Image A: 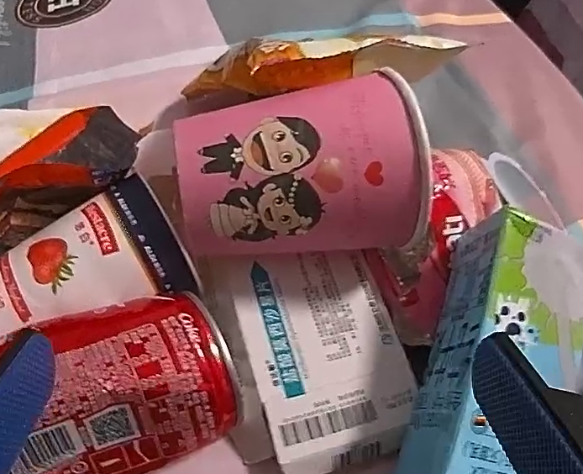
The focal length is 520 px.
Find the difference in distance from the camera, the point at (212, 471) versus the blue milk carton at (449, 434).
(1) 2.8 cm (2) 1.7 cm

1

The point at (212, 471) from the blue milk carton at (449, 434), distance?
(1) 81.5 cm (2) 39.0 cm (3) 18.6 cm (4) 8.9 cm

4

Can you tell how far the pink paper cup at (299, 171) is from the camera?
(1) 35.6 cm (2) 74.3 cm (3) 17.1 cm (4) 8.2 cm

3

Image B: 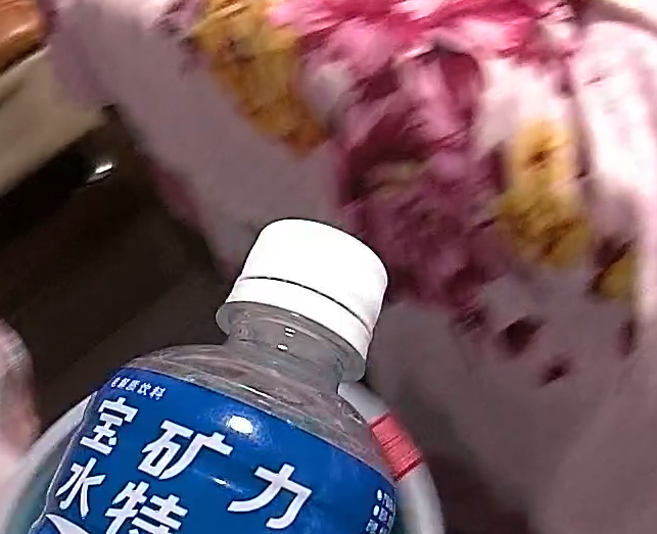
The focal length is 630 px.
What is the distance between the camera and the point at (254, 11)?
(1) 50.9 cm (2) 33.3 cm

2

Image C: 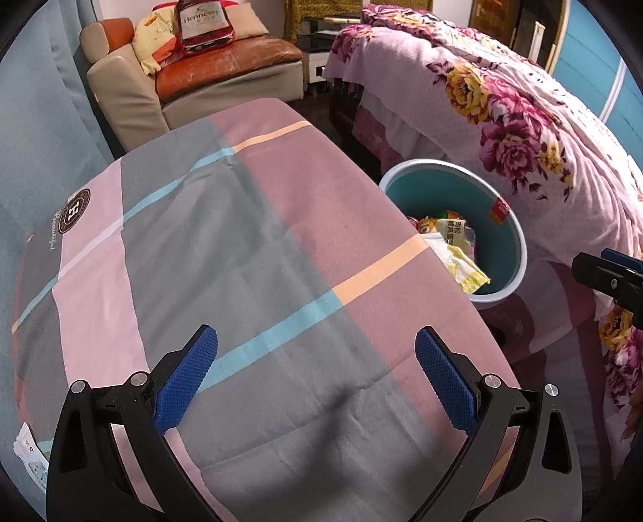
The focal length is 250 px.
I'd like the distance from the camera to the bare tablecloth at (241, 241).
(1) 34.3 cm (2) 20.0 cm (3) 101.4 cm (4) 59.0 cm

2

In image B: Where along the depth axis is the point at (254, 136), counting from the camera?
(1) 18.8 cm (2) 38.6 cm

2

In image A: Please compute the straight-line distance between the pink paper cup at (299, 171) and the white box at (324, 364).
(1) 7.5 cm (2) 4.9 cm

1

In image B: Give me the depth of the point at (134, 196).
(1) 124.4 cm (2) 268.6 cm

1

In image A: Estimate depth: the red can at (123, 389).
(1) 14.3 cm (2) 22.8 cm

1

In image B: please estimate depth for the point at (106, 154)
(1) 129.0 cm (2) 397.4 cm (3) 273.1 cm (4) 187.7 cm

1

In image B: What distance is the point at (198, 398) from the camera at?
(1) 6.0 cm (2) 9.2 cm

2

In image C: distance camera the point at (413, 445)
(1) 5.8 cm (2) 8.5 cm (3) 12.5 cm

3

